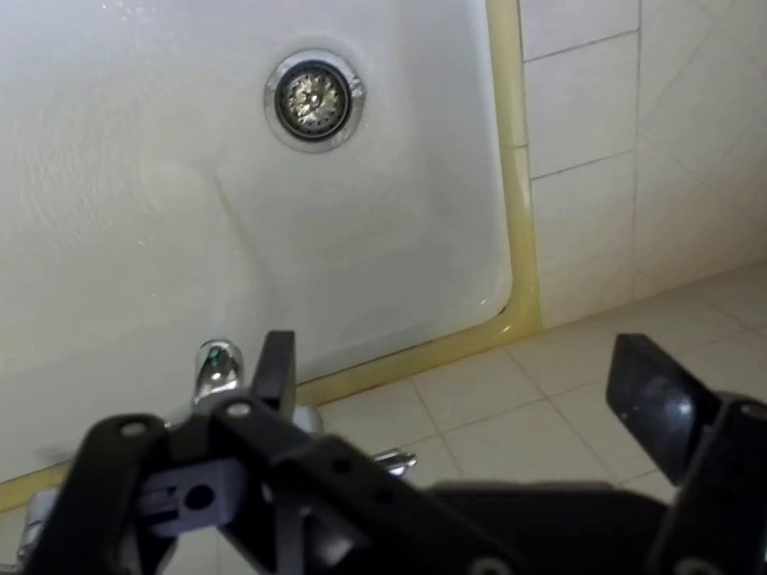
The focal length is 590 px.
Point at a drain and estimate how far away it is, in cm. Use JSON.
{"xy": [313, 86], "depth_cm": 64.9}
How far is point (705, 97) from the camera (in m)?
0.565
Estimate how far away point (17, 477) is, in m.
0.604
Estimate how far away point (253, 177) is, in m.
0.678
